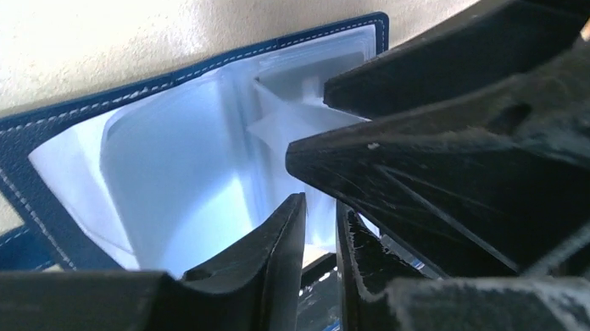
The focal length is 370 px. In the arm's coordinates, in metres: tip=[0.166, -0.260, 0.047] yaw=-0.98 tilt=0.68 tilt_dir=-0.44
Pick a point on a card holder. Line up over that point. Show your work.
Card holder: at (180, 123)
Where the gripper would land: (279, 163)
Gap right in the picture ≈ -0.039 m
Gap up in the picture ≈ 0.031 m
Picture right, in the arm's axes = (cos(yaw), sin(yaw)) = (cos(-0.98), sin(-0.98)) = (0.557, -0.830)
Picture up, in the arm's axes = (-sin(yaw), cos(yaw)) = (0.830, 0.557)
Move = gap right × picture right + gap up × picture up = -0.039 × (0.557, -0.830) + 0.031 × (0.830, 0.557) = (0.004, 0.050) m
Target = tip + move = (0.166, -0.260) + (0.004, 0.050) = (0.170, -0.210) m
Length of the move = √(0.004² + 0.050²) = 0.050 m
Lined up to begin with (within 0.02 m)? 0.050 ≥ 0.02, so no
